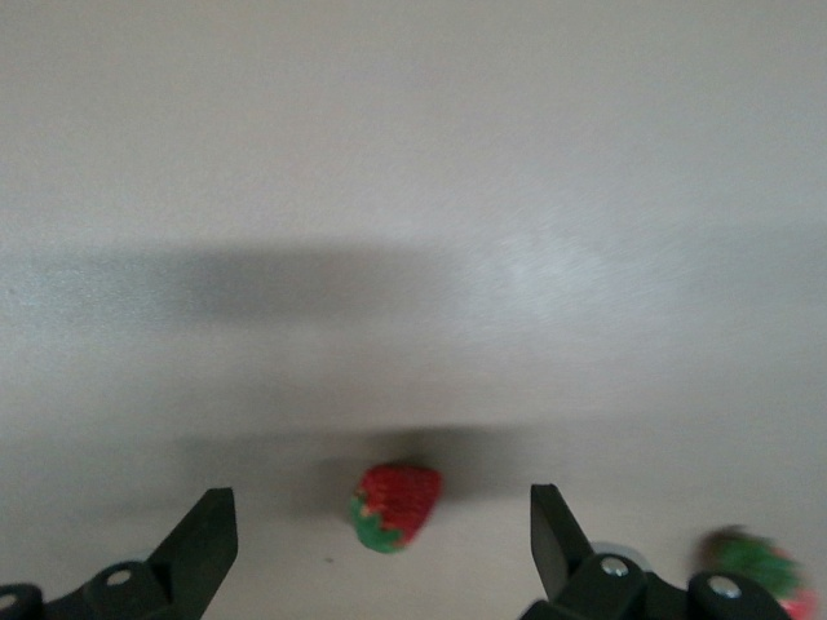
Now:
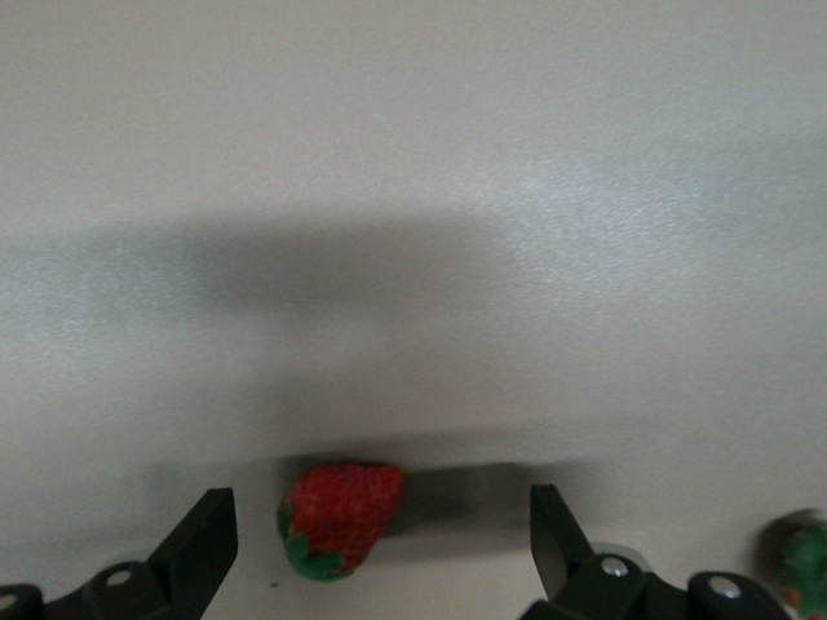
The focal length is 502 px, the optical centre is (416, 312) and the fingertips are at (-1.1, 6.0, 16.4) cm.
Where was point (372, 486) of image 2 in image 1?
[423, 483]
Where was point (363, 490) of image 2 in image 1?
[417, 485]
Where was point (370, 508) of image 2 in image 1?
[423, 498]
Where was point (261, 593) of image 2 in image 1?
[320, 566]
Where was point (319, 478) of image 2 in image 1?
[385, 474]
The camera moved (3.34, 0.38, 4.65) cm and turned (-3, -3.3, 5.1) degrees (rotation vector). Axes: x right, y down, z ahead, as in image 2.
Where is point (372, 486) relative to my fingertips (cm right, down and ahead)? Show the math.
Same point in image 1: (423, 483)
Lens distortion: small
With the camera's turn undone = (423, 483) rotated by (3, 3.3, -5.1) degrees = (465, 452)
Parallax in x = 465 - 372 = 93 px
Pixels from centre = 465 - 416 = 49 px
Depth = (focal length · move right - pixels from centre · move ahead) / parallax = (502 · 3.34 - 49 · 4.65) / 93 = (1676.68 - 227.85) / 93 = 1448.83 / 93 = 15.6 cm
Right of the camera = (x - centre x) · depth / focal length = (372 - 416) · 15.6 / 502 = -1.4 cm
Down from the camera = (y - centre y) · depth / focal length = (486 - 312) · 15.6 / 502 = 5.4 cm
Offset = (right, down, depth) - fingertips = (-1.4, 5.4, 15.6) - (-1.1, 6.0, 16.4) = (-0.3, -0.6, -0.8) cm
Between the fingers? yes
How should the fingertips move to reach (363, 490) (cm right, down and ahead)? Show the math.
Same point in image 1: (417, 485)
Lens distortion: small
With the camera's turn undone = (417, 485) rotated by (3, 3.3, -5.1) degrees = (460, 454)
Parallax in x = 460 - 363 = 97 px
Pixels from centre = 460 - 416 = 44 px
Depth = (focal length · move right - pixels from centre · move ahead) / parallax = (502 · 3.34 - 44 · 4.65) / 97 = (1676.68 - 204.6) / 97 = 1472.08 / 97 = 15.2 cm
Right of the camera = (x - centre x) · depth / focal length = (363 - 416) · 15.2 / 502 = -1.6 cm
Down from the camera = (y - centre y) · depth / focal length = (490 - 312) · 15.2 / 502 = 5.4 cm
Offset = (right, down, depth) - fingertips = (-1.6, 5.4, 15.2) - (-1.1, 6.0, 16.4) = (-0.5, -0.6, -1.2) cm
Between the fingers? yes
